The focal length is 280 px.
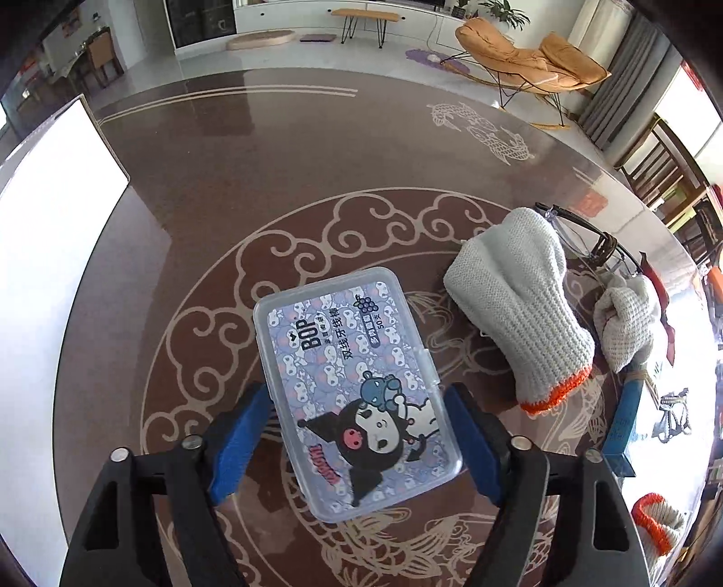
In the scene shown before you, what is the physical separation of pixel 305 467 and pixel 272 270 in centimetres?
10.0

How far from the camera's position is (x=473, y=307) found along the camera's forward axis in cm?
13.4

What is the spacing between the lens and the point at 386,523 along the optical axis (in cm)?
10.6

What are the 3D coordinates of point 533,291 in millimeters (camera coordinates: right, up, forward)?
(85, 10, 112)

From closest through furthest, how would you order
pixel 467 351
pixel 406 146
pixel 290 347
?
pixel 290 347 < pixel 467 351 < pixel 406 146

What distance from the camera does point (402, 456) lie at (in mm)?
88

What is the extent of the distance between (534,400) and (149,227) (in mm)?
255

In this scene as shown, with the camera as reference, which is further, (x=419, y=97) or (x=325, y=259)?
(x=419, y=97)

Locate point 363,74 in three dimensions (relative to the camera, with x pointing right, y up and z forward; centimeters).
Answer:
(0.9, 27.3, 23.3)

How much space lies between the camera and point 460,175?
0.597 ft

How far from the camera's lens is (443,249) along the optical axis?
15.7 cm

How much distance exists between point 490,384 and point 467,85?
197.1cm

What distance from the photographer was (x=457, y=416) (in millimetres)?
92

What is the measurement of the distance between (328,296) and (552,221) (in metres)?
0.20

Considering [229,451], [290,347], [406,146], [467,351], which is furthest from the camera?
[406,146]

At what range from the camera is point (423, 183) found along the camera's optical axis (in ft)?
0.57

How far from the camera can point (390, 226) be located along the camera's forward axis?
0.16m

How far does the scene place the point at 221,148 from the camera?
0.18 m

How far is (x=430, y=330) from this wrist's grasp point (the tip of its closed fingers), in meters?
0.05

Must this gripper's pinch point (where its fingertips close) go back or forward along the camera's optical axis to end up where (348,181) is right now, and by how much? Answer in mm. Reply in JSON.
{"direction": "forward", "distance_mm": 39}

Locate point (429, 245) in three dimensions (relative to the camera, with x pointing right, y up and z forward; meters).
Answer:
(0.044, 0.039, 0.157)

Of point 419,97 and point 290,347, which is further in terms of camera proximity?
point 419,97

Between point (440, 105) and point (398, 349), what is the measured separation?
0.880 feet

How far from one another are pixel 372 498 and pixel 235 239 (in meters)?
0.15

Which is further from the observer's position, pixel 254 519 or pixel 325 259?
pixel 325 259

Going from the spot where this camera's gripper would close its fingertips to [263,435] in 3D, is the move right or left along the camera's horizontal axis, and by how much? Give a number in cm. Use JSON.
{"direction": "left", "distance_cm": 4.3}

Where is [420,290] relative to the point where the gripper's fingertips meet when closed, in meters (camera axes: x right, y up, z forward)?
(0.035, 0.046, 0.016)
